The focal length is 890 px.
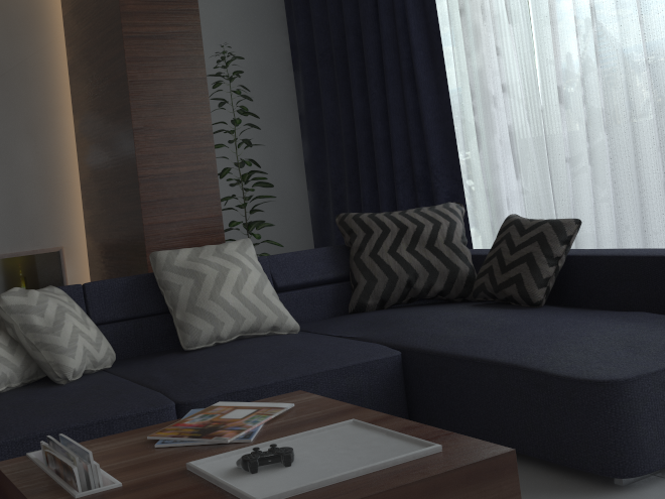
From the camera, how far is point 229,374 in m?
2.89

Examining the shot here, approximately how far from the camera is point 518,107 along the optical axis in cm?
458

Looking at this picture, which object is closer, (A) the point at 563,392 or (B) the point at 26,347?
(A) the point at 563,392

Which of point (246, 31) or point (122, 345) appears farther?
point (246, 31)

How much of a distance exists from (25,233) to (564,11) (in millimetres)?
3352

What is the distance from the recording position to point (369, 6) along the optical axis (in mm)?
5334

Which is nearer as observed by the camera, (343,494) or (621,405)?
(343,494)

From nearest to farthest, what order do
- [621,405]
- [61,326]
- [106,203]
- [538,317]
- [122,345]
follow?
[621,405] < [61,326] < [538,317] < [122,345] < [106,203]

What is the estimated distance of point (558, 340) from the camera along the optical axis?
9.36 feet

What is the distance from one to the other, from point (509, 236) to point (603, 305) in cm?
46

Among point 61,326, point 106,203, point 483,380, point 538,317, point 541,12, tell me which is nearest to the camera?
point 483,380

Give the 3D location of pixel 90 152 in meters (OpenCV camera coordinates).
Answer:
(-1.44, -0.57, 5.17)

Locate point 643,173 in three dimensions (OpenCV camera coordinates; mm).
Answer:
(1356, -337, 4005)

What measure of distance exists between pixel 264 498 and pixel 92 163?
392 cm

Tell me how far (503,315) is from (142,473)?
182cm

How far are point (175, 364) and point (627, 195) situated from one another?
220 cm

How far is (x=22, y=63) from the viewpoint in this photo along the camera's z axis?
533cm

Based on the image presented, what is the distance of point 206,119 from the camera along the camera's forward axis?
473 cm

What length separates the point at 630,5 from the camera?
3.95 m

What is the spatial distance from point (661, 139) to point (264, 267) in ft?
5.80

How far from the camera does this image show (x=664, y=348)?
267 centimetres

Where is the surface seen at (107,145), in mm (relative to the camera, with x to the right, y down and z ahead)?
(-1262, -578, 4885)

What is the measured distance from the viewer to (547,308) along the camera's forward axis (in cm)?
343
